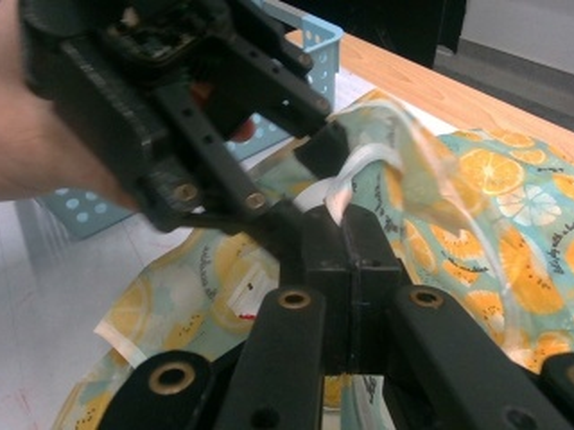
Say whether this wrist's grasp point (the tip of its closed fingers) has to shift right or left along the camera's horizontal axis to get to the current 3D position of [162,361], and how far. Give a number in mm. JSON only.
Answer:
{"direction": "left", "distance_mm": 32}

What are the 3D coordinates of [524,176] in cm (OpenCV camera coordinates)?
(18.8, -3.1, 30.0)

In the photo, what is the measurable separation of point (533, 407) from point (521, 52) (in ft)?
6.086

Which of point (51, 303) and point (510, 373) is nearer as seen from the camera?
point (510, 373)

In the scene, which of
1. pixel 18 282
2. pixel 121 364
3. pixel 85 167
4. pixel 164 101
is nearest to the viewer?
pixel 164 101

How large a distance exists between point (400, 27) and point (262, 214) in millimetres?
1457

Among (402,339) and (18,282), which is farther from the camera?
(18,282)

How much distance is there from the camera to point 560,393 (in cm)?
5.2

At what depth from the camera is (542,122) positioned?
38.5 centimetres

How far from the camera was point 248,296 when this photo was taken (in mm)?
216

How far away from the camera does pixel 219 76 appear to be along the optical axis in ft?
0.504

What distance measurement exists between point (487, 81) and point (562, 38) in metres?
0.291

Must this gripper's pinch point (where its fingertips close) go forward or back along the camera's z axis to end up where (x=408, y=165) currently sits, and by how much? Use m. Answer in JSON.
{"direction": "forward", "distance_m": 0.058}

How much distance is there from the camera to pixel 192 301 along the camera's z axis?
0.737 feet

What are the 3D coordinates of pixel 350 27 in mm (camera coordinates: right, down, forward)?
(239, -702, 1446)

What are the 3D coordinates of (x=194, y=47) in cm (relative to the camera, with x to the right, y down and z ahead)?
(-3.2, -5.8, 13.5)

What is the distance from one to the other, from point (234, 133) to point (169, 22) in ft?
0.197

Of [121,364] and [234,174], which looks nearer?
[234,174]

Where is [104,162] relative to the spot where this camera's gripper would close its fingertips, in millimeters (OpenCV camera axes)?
(-65, -22, 1)

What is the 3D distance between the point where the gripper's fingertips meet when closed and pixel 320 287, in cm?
3.3

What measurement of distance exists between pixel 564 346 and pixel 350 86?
0.335m

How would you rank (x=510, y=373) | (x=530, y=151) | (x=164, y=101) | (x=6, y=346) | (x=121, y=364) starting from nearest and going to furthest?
(x=510, y=373)
(x=164, y=101)
(x=121, y=364)
(x=6, y=346)
(x=530, y=151)

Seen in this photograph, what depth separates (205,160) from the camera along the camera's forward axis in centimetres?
11.9

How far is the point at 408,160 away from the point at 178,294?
0.146 m

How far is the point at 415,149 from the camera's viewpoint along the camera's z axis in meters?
0.168

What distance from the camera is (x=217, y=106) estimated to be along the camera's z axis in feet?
0.551

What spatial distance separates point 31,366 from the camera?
253mm
